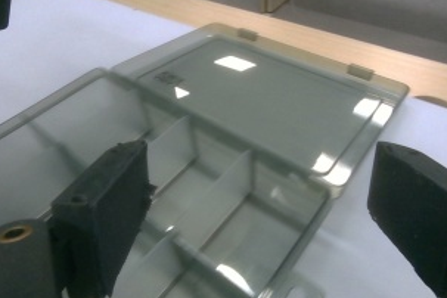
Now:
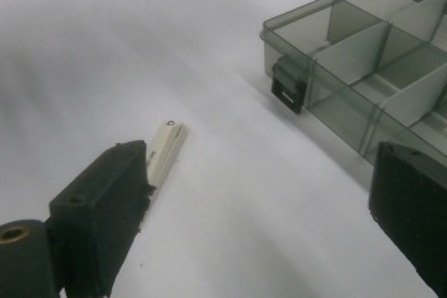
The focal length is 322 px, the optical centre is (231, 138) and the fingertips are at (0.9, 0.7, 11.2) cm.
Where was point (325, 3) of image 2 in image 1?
[8, 128]
